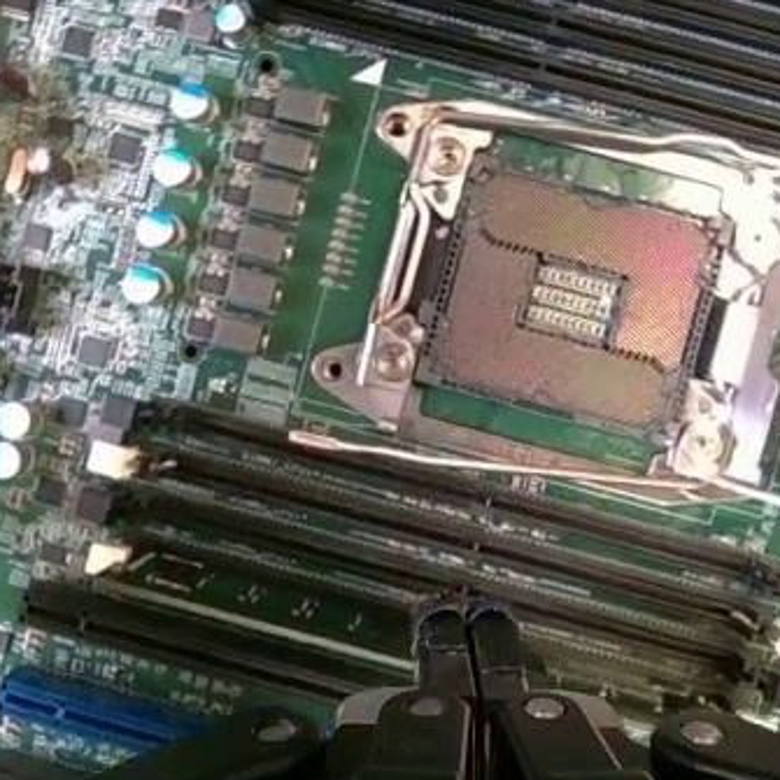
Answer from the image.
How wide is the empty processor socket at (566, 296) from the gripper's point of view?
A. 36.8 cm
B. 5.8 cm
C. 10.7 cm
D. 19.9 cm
B.
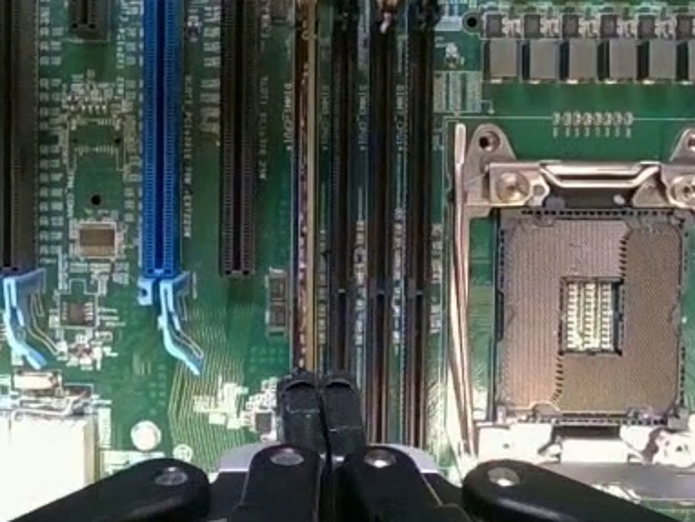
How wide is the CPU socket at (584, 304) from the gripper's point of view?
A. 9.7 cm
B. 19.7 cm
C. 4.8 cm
C.
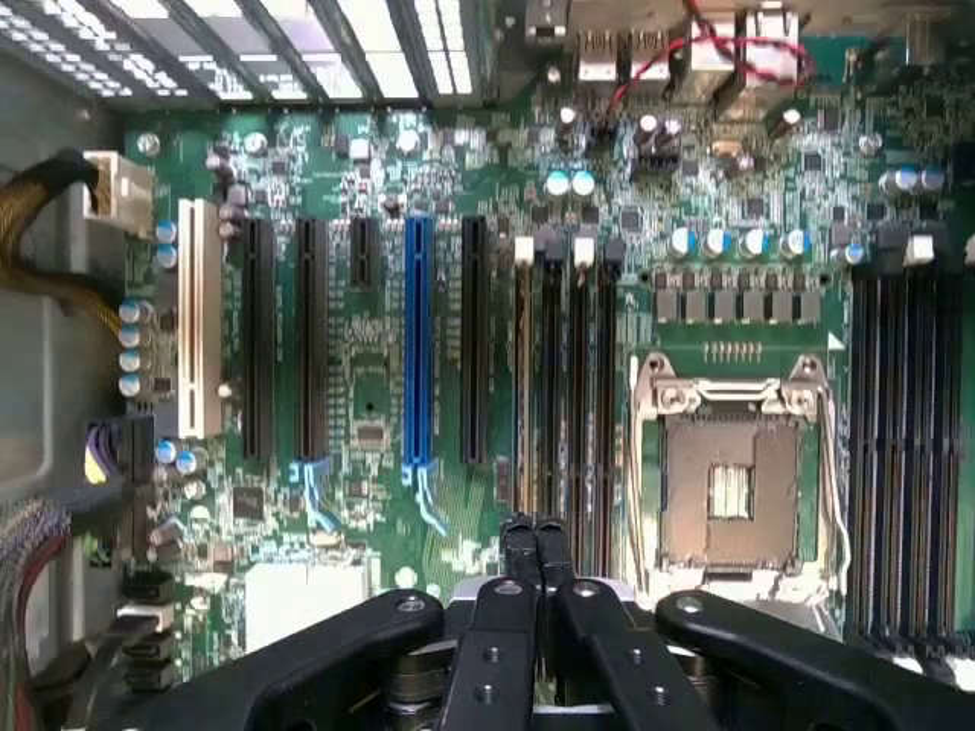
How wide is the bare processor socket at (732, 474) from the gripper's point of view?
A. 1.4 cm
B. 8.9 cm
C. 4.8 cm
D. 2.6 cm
C.
